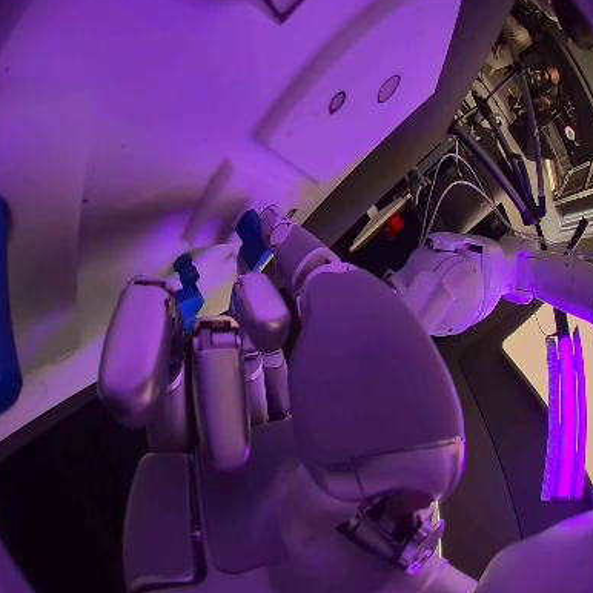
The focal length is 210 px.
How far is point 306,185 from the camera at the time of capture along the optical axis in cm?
16.5

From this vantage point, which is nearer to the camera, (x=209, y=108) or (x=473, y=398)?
(x=209, y=108)

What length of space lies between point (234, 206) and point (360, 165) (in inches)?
7.06

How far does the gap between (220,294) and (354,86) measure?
22.1cm

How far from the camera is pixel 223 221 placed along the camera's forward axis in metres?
0.120

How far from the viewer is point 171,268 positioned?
126mm

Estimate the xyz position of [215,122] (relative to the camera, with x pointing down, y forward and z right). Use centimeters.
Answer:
(-5.7, 7.0, -3.3)

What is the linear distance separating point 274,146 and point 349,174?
16.1cm

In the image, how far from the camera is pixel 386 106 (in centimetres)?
12.8

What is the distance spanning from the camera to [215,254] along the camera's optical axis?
0.161m

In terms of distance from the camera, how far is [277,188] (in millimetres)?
135

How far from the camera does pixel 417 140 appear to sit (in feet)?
0.956

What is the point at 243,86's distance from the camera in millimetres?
65

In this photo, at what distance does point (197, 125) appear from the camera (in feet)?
0.213

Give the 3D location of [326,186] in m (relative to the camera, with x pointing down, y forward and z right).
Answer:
(-0.088, 0.196, 0.030)

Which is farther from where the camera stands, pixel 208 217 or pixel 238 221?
pixel 238 221

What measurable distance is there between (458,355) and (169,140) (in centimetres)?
292.0

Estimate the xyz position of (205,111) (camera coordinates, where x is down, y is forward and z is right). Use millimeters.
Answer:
(-56, 63, -35)

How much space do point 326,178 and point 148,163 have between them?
15.0 cm

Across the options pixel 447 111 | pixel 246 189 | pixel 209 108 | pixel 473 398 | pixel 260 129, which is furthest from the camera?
pixel 473 398

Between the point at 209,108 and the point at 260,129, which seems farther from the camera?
the point at 260,129

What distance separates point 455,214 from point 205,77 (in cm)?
160.7

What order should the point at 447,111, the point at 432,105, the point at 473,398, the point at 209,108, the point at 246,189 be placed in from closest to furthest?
the point at 209,108 → the point at 246,189 → the point at 432,105 → the point at 447,111 → the point at 473,398
